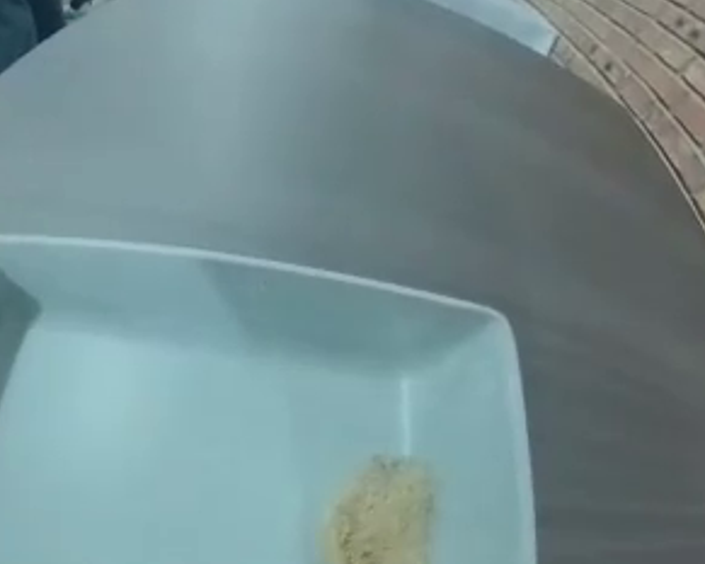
Looking through the camera, the pan at (187,429) is about 113 millimeters away.
In this image, the depth of pixel (657,308) is roughly 250 millimeters.
Pixel (304,192) has a depth from the camera of 201 millimeters.
